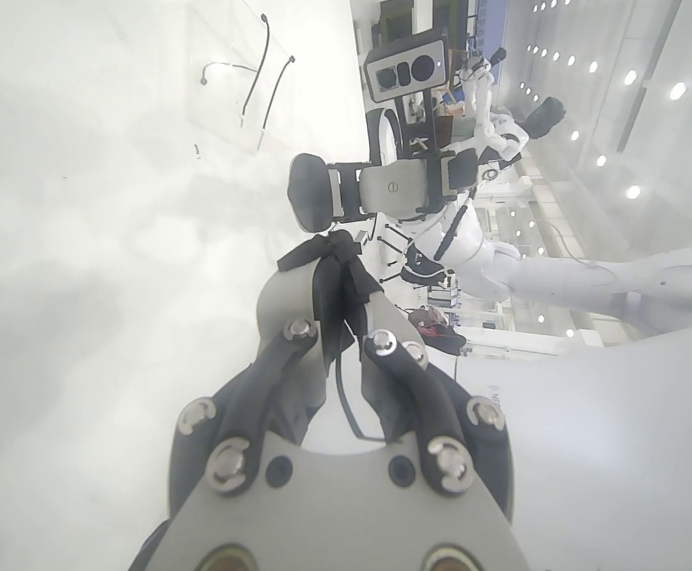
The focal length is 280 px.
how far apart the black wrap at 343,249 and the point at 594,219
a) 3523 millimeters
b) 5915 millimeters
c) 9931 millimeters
b) 5915 millimeters
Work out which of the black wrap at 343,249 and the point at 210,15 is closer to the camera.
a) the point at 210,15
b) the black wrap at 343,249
b) the black wrap at 343,249
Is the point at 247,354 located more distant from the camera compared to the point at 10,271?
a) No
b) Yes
b) Yes
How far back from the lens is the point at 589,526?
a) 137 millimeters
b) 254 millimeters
b) 254 millimeters
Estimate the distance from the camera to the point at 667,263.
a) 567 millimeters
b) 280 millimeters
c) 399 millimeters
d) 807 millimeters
c) 399 millimeters
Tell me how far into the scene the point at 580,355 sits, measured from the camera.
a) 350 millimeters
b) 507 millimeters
a) 350 millimeters
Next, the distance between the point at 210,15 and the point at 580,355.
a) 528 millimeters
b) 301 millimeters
a) 528 millimeters
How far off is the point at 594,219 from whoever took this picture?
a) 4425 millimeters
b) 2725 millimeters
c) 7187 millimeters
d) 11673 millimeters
a) 4425 millimeters
